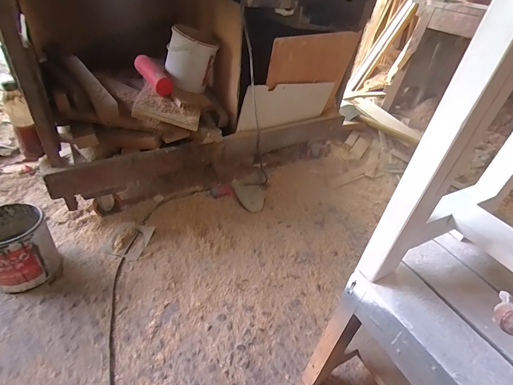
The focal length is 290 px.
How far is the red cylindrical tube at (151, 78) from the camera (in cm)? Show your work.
Edges: (137, 55), (171, 93)
Actual span ~ 18.6 cm
Span in the image = sqrt((171 - 137)**2 + (93 - 55)**2) = 51 px
Distance from the camera = focal length * actual span / span in the image = 290 * 18.6 / 51 = 105.8 cm
